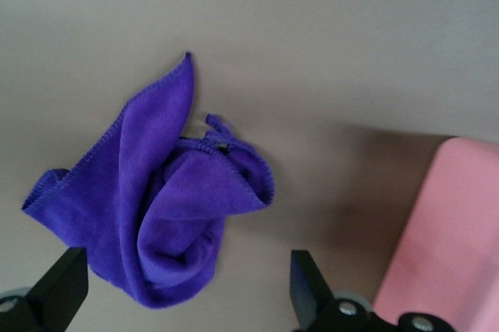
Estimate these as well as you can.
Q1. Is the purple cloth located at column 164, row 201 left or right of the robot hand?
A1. left

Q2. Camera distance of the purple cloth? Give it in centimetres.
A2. ~24 cm

